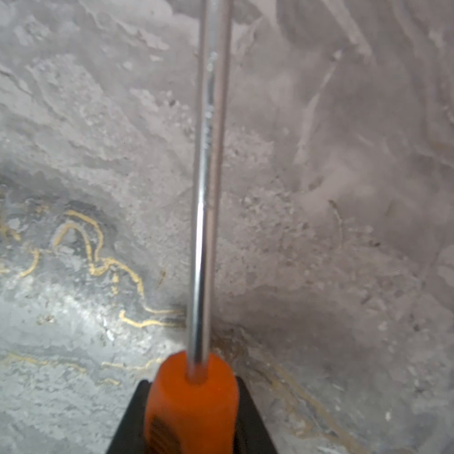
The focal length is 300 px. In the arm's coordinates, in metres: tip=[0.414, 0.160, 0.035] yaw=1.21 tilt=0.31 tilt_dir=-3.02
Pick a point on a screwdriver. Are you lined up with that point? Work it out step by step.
Screwdriver: pixel (203, 447)
Going straight down, the gripper lands at: (182, 396)
Gap right in the image ≈ 0.009 m
Gap up in the image ≈ 0.010 m, ignoring height (the point only appears below the landing spot because of the viewpoint)
Image right, in the arm's axes = (cos(yaw), sin(yaw)) = (cos(1.21), sin(1.21)) = (0.353, 0.936)
Image up, in the arm's axes = (-sin(yaw), cos(yaw)) = (-0.936, 0.353)
Move = gap right × image right + gap up × image up = 0.009 × (0.353, 0.936) + 0.010 × (-0.936, 0.353) = (-0.006, 0.012) m
Goal = tip + move = (0.414, 0.160) + (-0.006, 0.012) = (0.408, 0.172) m
Length of the move = √((-0.006)² + 0.012²) = 0.013 m
Lined up (within 0.02 m)? 0.013 < 0.02, so yes
